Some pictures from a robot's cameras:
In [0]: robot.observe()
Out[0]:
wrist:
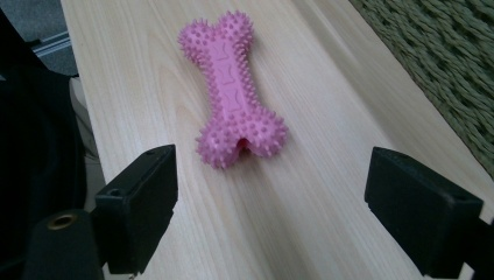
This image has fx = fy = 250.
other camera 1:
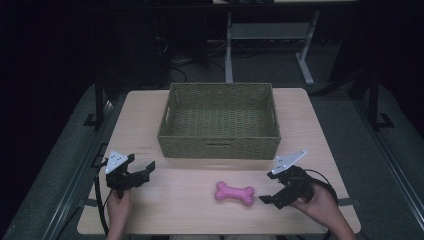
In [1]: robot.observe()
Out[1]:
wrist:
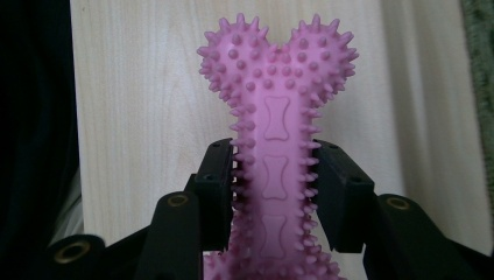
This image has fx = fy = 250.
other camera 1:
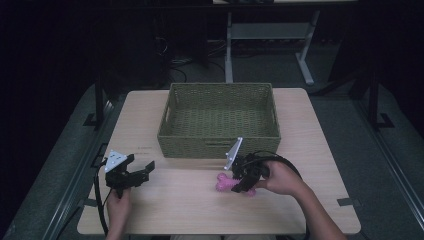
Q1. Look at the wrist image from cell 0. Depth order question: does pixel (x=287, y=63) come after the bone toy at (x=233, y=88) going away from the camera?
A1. Yes.

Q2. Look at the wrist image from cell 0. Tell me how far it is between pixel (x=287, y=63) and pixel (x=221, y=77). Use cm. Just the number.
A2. 6.2

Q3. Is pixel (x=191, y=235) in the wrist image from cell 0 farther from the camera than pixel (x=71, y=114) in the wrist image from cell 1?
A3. No.

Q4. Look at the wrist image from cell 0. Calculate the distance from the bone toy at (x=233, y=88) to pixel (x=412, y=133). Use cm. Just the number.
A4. 12.7

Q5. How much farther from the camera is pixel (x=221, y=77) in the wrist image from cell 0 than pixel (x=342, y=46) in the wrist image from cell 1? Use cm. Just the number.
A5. 9.7

